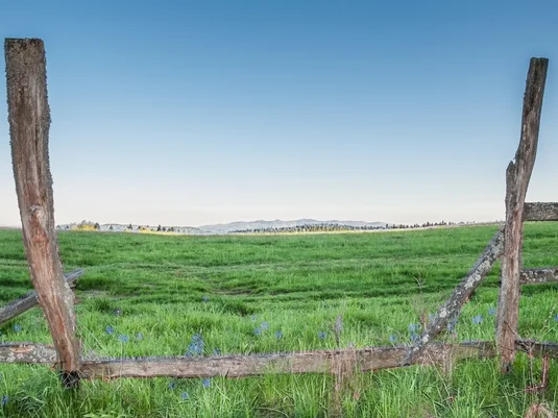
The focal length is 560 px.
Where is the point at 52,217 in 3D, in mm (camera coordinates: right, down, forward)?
(-1895, 70, 4697)

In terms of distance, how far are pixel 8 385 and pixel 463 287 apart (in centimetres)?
438

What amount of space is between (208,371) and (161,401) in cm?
49

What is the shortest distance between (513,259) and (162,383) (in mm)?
3532

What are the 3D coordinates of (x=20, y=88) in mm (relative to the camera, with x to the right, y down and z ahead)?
(-2083, -974, 4518)

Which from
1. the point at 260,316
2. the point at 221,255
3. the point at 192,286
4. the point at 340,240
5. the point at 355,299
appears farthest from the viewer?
the point at 340,240

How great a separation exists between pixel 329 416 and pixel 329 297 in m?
11.6

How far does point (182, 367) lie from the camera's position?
4862 mm

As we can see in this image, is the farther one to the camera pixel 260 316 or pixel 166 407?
pixel 260 316

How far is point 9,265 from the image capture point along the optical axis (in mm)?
22671

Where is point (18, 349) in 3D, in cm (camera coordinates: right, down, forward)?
(-230, 124, 494)

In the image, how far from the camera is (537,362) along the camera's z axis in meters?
5.48

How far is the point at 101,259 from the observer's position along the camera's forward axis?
2648cm

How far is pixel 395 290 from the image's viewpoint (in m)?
16.6

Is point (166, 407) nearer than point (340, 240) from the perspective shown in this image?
Yes

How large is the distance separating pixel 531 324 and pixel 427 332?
405cm

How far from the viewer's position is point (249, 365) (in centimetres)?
486

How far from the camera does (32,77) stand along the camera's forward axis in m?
4.54

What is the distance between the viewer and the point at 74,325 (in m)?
4.91

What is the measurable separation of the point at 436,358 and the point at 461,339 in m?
1.30

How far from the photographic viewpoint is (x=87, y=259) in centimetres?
2634

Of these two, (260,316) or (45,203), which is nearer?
(45,203)

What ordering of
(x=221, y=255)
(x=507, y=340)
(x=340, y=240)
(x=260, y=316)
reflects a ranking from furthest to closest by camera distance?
(x=340, y=240), (x=221, y=255), (x=260, y=316), (x=507, y=340)
